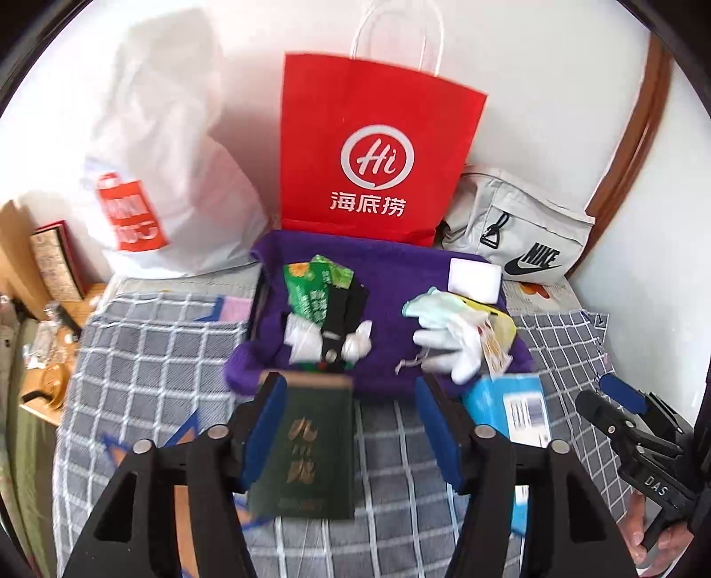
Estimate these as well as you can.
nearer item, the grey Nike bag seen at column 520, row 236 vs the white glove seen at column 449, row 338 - The white glove
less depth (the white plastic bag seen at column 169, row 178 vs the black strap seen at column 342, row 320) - The white plastic bag
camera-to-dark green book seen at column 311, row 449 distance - 18.0 cm
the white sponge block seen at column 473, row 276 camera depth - 33.3 cm
